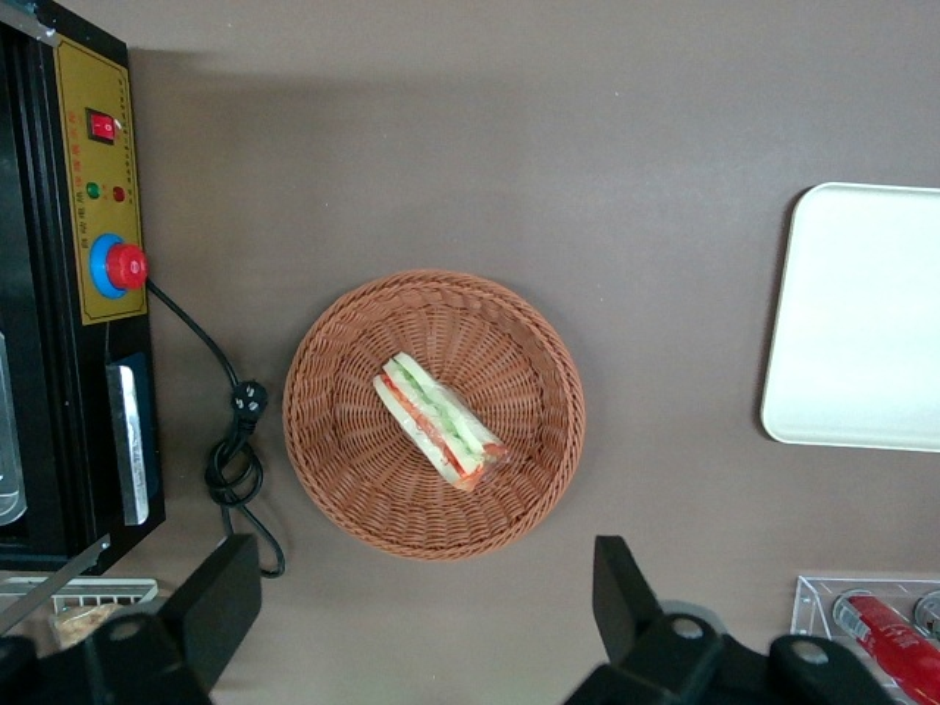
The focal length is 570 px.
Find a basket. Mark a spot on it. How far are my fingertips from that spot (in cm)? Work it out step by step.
Where the fingertips would meet: at (431, 542), depth ≈ 16.3 cm
Basket: at (331, 441), depth ≈ 59.4 cm
Forward = object depth − fingertip depth = 59.4 − 16.3 = 43.1 cm
Right of the fingertips ≈ -13.7 cm
Down from the fingertips ≈ 3.2 cm
Straight-line distance = √(forward² + right² + down²) = √(43.1² + (-13.7)² + 3.2²) = 45.3 cm
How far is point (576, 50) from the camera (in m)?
0.536
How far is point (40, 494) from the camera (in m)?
0.479
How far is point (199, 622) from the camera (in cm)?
11.6
